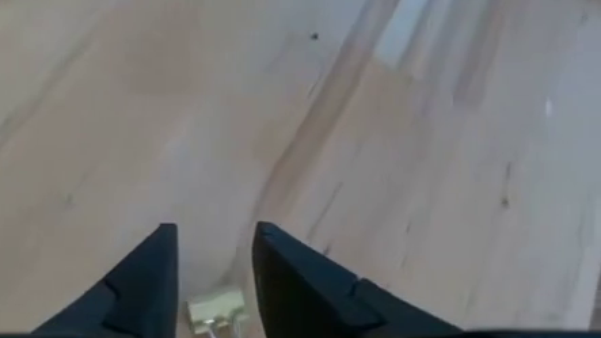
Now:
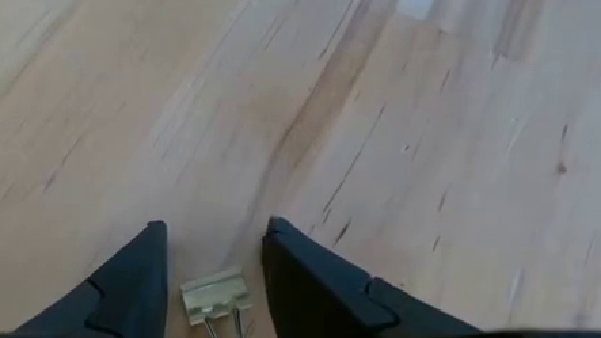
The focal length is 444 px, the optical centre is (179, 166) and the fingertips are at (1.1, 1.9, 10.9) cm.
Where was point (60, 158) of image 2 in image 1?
[77, 179]
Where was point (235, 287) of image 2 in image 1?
[234, 301]
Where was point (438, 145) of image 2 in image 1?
[405, 179]
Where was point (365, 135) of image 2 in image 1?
[345, 168]
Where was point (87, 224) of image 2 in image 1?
[101, 241]
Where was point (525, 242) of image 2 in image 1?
[473, 266]
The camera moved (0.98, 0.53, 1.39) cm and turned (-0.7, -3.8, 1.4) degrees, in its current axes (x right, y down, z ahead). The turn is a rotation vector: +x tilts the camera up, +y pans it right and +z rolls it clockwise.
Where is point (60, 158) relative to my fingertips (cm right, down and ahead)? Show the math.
In image 1: (77, 179)
Lens distortion: small
Without the rotation = (77, 179) rotated by (0.7, 3.8, -1.4) degrees = (108, 176)
Shift in x = 108 - 60 = 48 px
Pixels from centre = 108 - 179 = -71 px
Depth = (focal length * move right - pixels from centre * move ahead) / shift = (444 * 0.98 - (-71) * 1.39) / 48 = (435.12 - (-98.69)) / 48 = 533.81 / 48 = 11.1 cm
Right of the camera = (x - centre x) * depth / focal length = (60 - 179) * 11.1 / 444 = -3.0 cm
Down from the camera = (y - centre y) * depth / focal length = (158 - 166) * 11.1 / 444 = -0.2 cm
From the fingertips = (right, down, depth) - fingertips = (-3.0, -0.2, 11.1) - (1.1, 1.9, 10.9) = (-4.1, -2.1, 0.2) cm
Between the fingers? no
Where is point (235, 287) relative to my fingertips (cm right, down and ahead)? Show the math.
In image 1: (234, 301)
Lens distortion: small
Without the rotation = (234, 301) rotated by (0.7, 3.8, -1.4) degrees = (267, 295)
Shift in x = 267 - 235 = 32 px
Pixels from centre = 267 - 179 = 88 px
Depth = (focal length * move right - pixels from centre * move ahead) / shift = (444 * 0.98 - 88 * 1.39) / 32 = (435.12 - 122.32) / 32 = 312.8 / 32 = 9.8 cm
Right of the camera = (x - centre x) * depth / focal length = (235 - 179) * 9.8 / 444 = 1.2 cm
Down from the camera = (y - centre y) * depth / focal length = (287 - 166) * 9.8 / 444 = 2.7 cm
From the fingertips = (right, down, depth) - fingertips = (1.2, 2.7, 9.8) - (1.1, 1.9, 10.9) = (0.1, 0.8, -1.1) cm
Between the fingers? yes
